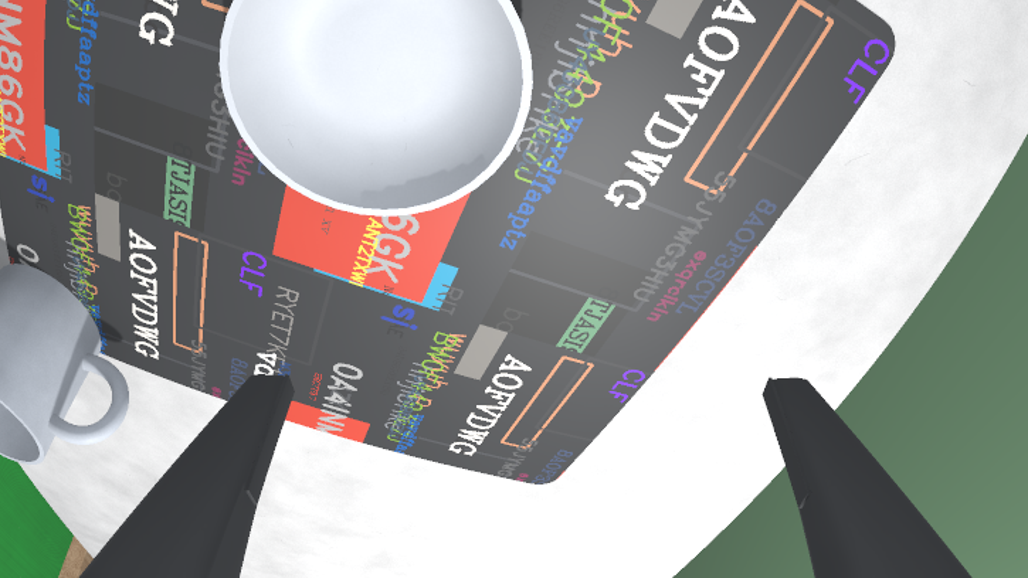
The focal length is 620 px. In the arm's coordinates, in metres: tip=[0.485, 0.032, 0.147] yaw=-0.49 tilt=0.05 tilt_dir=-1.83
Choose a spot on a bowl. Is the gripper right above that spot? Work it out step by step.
Bowl: pixel (376, 68)
Where the gripper would land: (526, 86)
Error right in the image: about -0.052 m
Error up in the image: about 0.000 m
Image right, in the arm's axes = (cos(yaw), sin(yaw)) = (cos(-0.49), sin(-0.49)) = (0.882, -0.471)
Image up, in the arm's axes = (-sin(yaw), cos(yaw)) = (0.471, 0.882)
Move = error right * image right + error up * image up = -0.052 * (0.882, -0.471) + 0.000 * (0.471, 0.882) = (-0.046, 0.024) m
Goal = tip + move = (0.485, 0.032) + (-0.046, 0.024) = (0.439, 0.056) m
Length of the move = sqrt((-0.046)^2 + 0.024^2) = 0.052 m
Lined up (within 0.02 m)? 0.052 >= 0.02, so no
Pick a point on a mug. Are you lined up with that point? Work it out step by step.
Mug: pixel (24, 367)
Where the gripper would land: (526, 86)
Error right in the image: about -0.250 m
Error up in the image: about -0.115 m
Image right, in the arm's axes = (cos(yaw), sin(yaw)) = (cos(-0.49), sin(-0.49)) = (0.882, -0.471)
Image up, in the arm's axes = (-sin(yaw), cos(yaw)) = (0.471, 0.882)
Move = error right * image right + error up * image up = -0.250 * (0.882, -0.471) + (-0.115) * (0.471, 0.882) = (-0.275, 0.016) m
Goal = tip + move = (0.485, 0.032) + (-0.275, 0.016) = (0.210, 0.048) m
Length of the move = sqrt((-0.275)^2 + 0.016^2) = 0.275 m
Lined up (within 0.02 m)? 0.275 >= 0.02, so no
